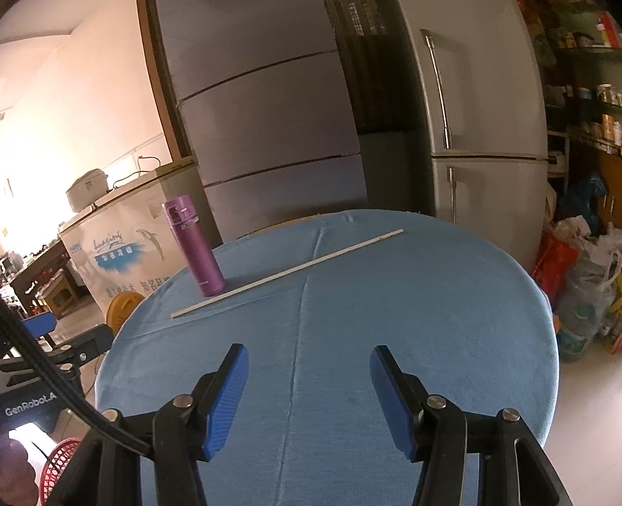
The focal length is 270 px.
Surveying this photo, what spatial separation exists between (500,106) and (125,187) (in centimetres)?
152.2

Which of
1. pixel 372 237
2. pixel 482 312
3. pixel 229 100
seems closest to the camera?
pixel 482 312

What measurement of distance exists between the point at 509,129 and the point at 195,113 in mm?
1061

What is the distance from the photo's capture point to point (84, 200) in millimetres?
1121

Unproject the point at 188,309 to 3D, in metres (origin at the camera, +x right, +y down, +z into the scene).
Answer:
(-0.259, 0.116, 0.517)

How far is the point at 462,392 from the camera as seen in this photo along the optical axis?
0.243 m

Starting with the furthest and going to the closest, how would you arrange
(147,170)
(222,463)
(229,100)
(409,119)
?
1. (147,170)
2. (409,119)
3. (229,100)
4. (222,463)

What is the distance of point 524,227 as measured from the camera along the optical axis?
2.594ft

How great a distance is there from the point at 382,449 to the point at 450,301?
10.09 inches

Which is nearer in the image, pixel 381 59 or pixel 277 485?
pixel 277 485

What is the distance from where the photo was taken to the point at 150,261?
3.863 feet

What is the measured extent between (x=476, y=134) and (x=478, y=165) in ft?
0.347

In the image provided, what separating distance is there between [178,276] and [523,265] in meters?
1.279

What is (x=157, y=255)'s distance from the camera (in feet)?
3.789

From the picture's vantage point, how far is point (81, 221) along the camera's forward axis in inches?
43.29

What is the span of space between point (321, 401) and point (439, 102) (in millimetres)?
861

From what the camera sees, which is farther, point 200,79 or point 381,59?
point 381,59

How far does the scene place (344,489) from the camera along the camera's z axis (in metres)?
0.180

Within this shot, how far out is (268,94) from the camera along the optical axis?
715 millimetres

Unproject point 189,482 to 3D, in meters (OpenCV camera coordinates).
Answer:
(-0.030, 0.056, 0.043)

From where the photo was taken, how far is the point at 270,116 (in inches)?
29.60

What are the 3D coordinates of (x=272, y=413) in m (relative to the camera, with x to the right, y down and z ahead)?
(-0.047, 0.192, 0.279)

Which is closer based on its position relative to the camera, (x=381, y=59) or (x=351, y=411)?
(x=351, y=411)
